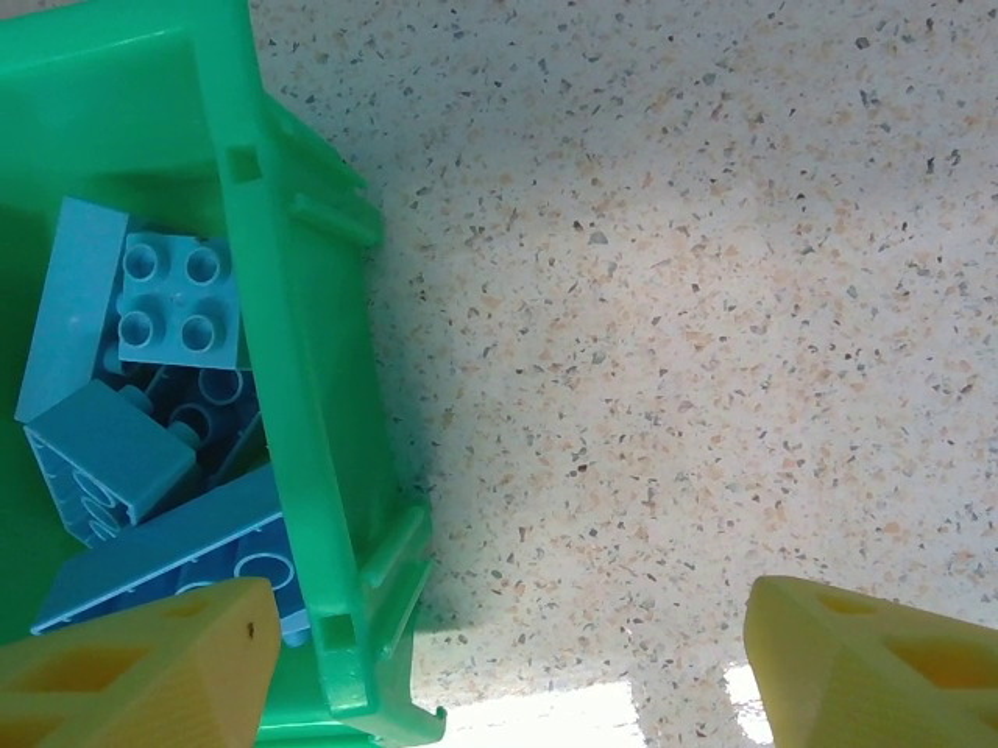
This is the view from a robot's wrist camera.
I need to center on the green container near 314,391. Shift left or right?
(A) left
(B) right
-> A
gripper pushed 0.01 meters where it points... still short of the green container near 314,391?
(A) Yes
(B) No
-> A
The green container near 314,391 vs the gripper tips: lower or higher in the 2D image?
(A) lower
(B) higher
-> B
